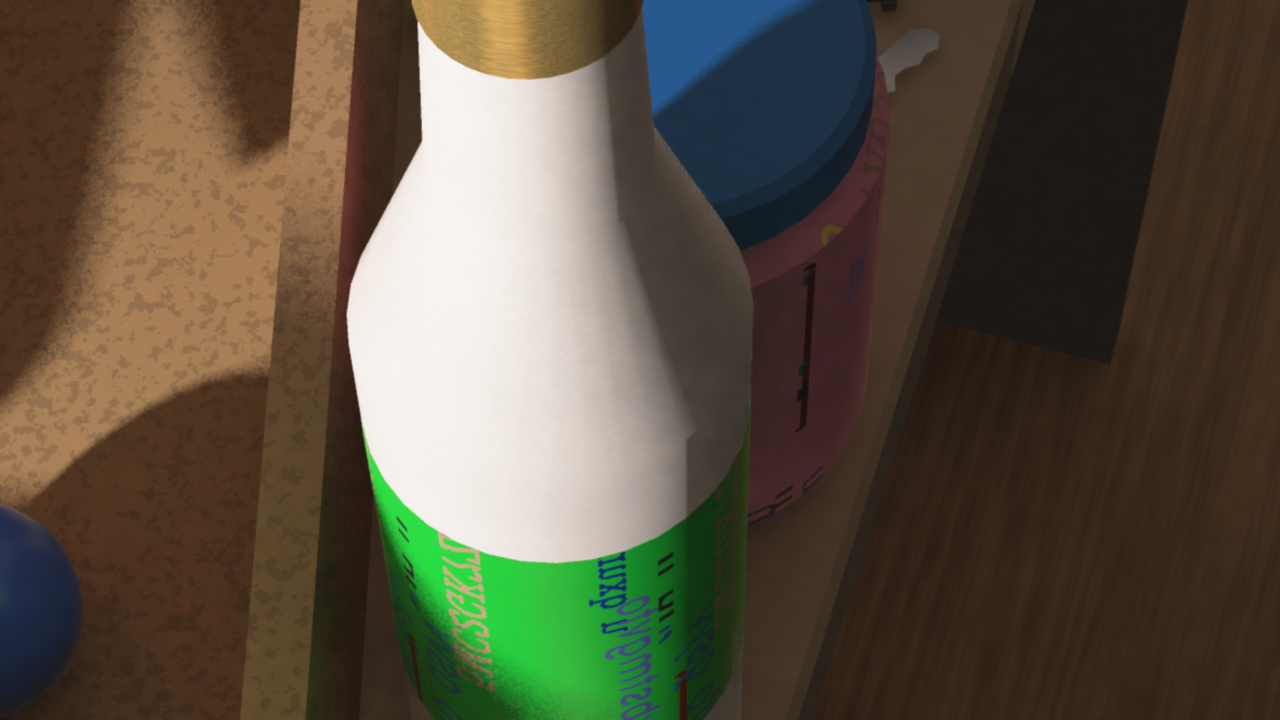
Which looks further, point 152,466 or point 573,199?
point 152,466

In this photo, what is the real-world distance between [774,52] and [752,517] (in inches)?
4.13

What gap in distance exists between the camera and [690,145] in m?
0.528

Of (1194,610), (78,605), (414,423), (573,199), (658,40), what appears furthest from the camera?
(1194,610)

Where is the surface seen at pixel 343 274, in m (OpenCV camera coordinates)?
(-0.052, -0.015, 0.565)

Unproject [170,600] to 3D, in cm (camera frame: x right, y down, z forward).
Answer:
(-8.8, 4.5, 60.4)

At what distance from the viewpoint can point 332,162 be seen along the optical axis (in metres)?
0.568

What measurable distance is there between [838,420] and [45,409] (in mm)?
154

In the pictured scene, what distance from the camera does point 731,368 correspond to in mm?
468

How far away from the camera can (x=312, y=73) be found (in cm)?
57.9

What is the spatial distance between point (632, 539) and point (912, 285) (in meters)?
0.178

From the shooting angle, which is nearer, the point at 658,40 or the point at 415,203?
the point at 415,203

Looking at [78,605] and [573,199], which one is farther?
[78,605]

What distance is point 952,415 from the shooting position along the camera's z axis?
1611mm

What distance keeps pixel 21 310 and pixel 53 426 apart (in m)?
0.028

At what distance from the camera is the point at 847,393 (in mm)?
598

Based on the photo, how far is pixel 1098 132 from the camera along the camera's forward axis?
4.827 ft

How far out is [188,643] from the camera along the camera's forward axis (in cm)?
59.9

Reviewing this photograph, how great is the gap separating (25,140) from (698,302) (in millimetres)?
247

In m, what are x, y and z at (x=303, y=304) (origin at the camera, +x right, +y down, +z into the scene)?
(-0.058, -0.009, 0.553)

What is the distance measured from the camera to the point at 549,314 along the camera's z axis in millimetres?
441

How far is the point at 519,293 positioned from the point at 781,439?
0.155 metres

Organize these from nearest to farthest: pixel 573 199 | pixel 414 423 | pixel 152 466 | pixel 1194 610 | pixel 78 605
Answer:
pixel 573 199 < pixel 414 423 < pixel 78 605 < pixel 152 466 < pixel 1194 610
